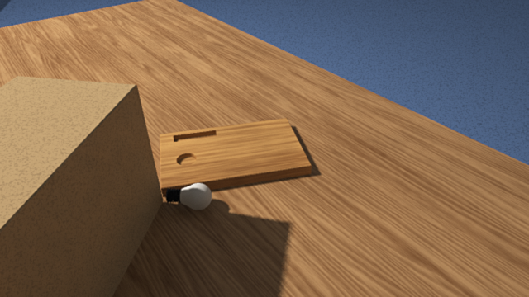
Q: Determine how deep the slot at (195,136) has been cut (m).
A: 0.005
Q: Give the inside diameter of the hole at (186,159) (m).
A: 0.019
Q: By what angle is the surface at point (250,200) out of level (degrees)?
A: 0
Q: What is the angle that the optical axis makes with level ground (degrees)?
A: 37
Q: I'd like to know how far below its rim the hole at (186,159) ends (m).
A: 0.004
